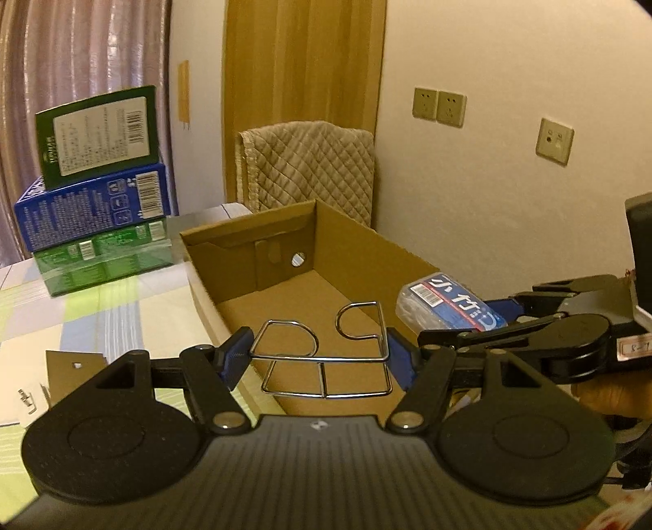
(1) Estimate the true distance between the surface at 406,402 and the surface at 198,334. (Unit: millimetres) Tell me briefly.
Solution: Best guess: 371 mm.
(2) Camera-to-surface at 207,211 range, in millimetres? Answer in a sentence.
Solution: The camera is 699 mm from the surface at 207,211.
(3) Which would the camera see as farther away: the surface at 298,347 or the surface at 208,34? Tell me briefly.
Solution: The surface at 208,34, by depth.
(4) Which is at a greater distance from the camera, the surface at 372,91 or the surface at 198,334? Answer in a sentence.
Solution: I'd go with the surface at 372,91.
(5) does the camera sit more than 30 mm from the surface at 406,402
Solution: yes
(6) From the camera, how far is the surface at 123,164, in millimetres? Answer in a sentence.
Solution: The camera is 380 mm from the surface at 123,164.
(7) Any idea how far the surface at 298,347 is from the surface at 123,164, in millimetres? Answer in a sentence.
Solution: It comes to 375 mm.
